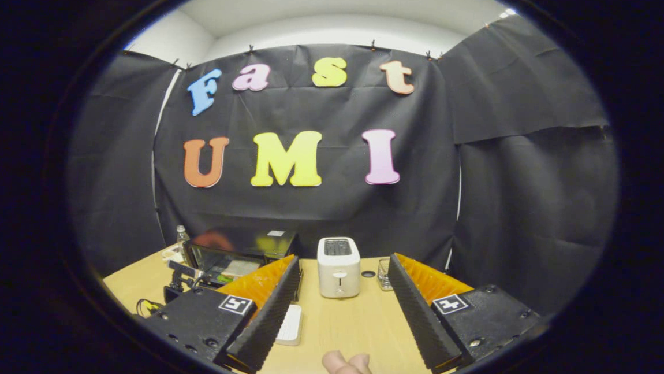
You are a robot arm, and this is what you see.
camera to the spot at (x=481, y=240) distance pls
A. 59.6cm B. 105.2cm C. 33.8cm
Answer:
A.
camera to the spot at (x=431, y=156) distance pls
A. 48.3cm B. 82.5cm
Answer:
B.
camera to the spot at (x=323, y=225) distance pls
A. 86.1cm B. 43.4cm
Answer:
A.
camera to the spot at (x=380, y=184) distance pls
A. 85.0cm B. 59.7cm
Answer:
A.
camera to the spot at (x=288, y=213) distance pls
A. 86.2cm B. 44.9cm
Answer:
A.
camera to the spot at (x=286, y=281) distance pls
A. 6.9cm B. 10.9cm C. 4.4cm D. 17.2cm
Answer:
B.
